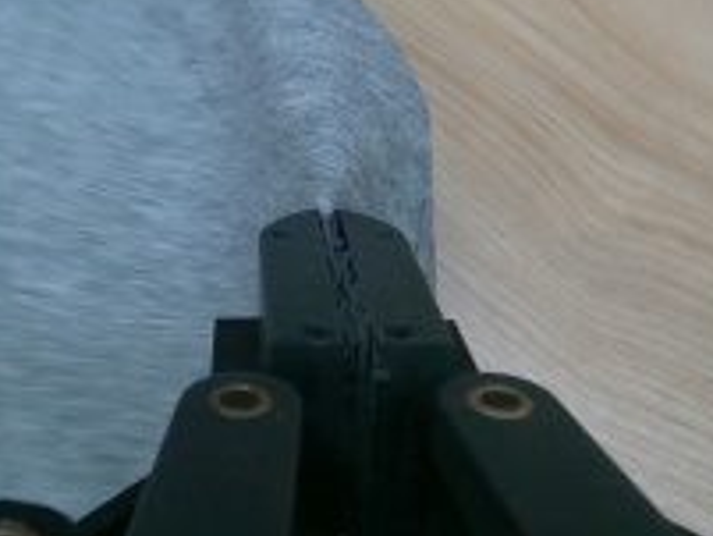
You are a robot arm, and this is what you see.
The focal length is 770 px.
What's the z-distance of the spot at (328, 445) from the camera?
A: 26 millimeters
B: 47 millimeters
C: 83 millimeters

C: 83 millimeters

What's the z-distance of the spot at (86, 409) from the camera?
A: 95 millimeters
B: 134 millimeters
C: 187 millimeters

B: 134 millimeters

What's the z-distance of the spot at (54, 459) from the camera?
A: 71 millimeters
B: 243 millimeters
C: 452 millimeters
D: 131 millimeters

D: 131 millimeters

